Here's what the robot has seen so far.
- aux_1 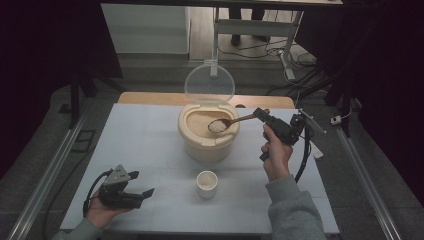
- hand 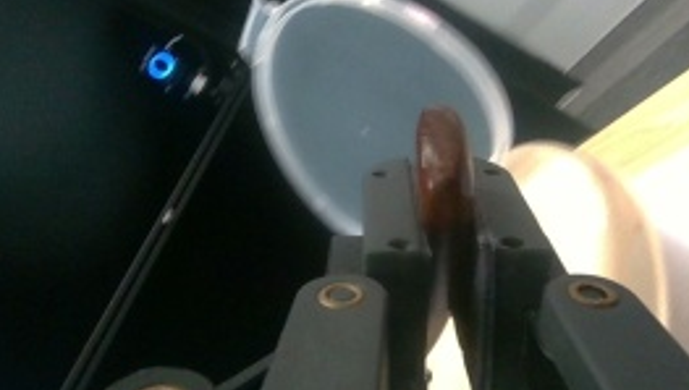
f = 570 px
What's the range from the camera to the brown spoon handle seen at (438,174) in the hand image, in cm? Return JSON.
{"answer_cm": 9}
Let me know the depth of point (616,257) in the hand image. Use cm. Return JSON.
{"answer_cm": 17}
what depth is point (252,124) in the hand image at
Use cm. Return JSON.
{"answer_cm": 147}
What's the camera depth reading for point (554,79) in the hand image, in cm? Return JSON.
{"answer_cm": 197}
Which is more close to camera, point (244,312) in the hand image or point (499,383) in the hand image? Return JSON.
{"answer": "point (499,383) in the hand image"}
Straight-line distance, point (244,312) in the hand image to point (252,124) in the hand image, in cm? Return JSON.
{"answer_cm": 48}
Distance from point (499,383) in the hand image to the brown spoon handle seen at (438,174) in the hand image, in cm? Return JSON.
{"answer_cm": 3}
